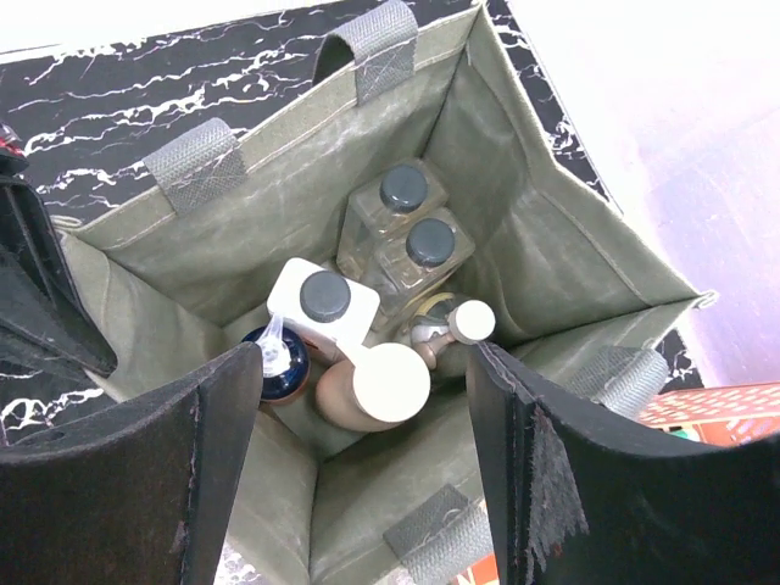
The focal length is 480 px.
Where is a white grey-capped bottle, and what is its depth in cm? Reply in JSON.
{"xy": [385, 206], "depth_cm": 37.5}
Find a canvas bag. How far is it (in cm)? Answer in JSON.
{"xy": [177, 268], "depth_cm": 29.2}
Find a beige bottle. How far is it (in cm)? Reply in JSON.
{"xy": [374, 389], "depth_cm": 29.1}
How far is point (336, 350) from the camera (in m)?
0.368
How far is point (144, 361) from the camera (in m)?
0.245
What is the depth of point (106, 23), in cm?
54.7
